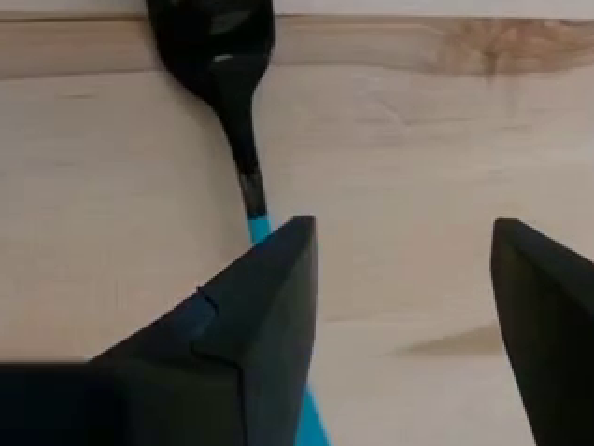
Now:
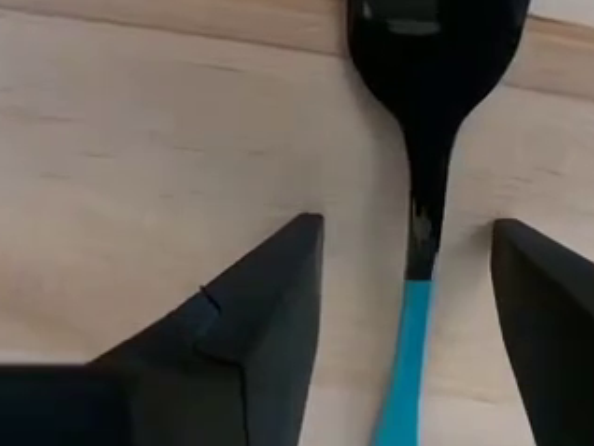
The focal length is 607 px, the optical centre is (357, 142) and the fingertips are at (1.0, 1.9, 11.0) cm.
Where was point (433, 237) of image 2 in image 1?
[255, 187]
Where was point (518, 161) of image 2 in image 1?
[301, 117]
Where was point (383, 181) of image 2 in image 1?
[211, 154]
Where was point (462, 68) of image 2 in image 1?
[242, 58]
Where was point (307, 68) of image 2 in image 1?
[135, 83]
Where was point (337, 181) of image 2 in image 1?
[175, 162]
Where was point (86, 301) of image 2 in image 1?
out of view
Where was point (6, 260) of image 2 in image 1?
out of view
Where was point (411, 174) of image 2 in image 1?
[230, 144]
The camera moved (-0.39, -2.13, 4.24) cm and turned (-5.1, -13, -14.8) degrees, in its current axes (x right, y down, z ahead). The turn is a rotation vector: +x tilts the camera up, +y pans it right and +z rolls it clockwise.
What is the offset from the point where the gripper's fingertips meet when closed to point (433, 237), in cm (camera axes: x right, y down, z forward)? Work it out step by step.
Same point in image 1: (255, 187)
Lens distortion: small
Corrected for the turn = (255, 187) rotated by (5.1, 13, 14.8) degrees = (391, 123)
Disparity in y = 123 - 237 = -114 px
Pixels from centre = 123 - 142 = -19 px
Depth = (focal length · move down - pixels from centre · move ahead) / disparity = (607 · (-2.13) - (-19) · 4.24) / (-114) = (-1292.91 - (-80.56)) / (-114) = -1212.35 / (-114) = 10.6 cm
Right of the camera = (x - centre x) · depth / focal length = (433 - 357) · 10.6 / 607 = 1.3 cm
Down from the camera = (y - centre y) · depth / focal length = (237 - 142) · 10.6 / 607 = 1.7 cm
From the fingertips = (right, down, depth) - fingertips = (1.3, 1.7, 10.6) - (1.0, 1.9, 11.0) = (0.3, -0.2, -0.4) cm
Would the fingertips close on that exact spot? yes
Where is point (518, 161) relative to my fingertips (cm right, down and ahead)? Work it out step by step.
Same point in image 1: (301, 117)
Lens distortion: small
Corrected for the turn = (301, 117) rotated by (5.1, 13, 14.8) degrees = (454, 67)
Disparity in y = 67 - 161 = -94 px
Pixels from centre = 67 - 142 = -75 px
Depth = (focal length · move down - pixels from centre · move ahead) / disparity = (607 · (-2.13) - (-75) · 4.24) / (-94) = (-1292.91 - (-318)) / (-94) = -974.91 / (-94) = 10.4 cm
Right of the camera = (x - centre x) · depth / focal length = (518 - 357) · 10.4 / 607 = 2.8 cm
Down from the camera = (y - centre y) · depth / focal length = (161 - 142) · 10.4 / 607 = 0.3 cm
From the fingertips = (right, down, depth) - fingertips = (2.8, 0.3, 10.4) - (1.0, 1.9, 11.0) = (1.8, -1.6, -0.6) cm
Would the fingertips close on that exact spot? maybe
